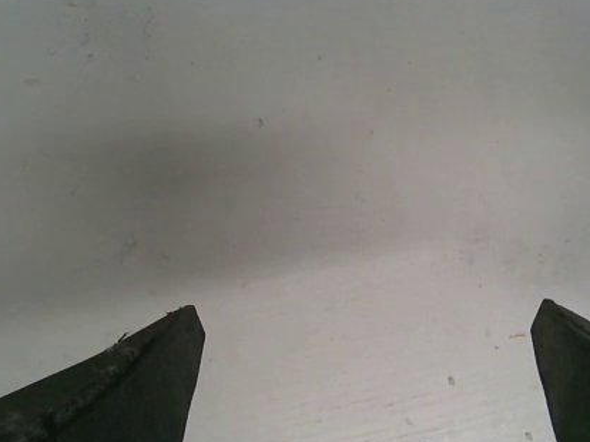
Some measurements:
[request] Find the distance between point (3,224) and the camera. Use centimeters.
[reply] Approx. 24.2 centimetres
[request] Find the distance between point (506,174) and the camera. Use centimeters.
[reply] Approx. 29.4 centimetres
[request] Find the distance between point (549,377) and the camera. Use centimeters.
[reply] Approx. 12.0 centimetres
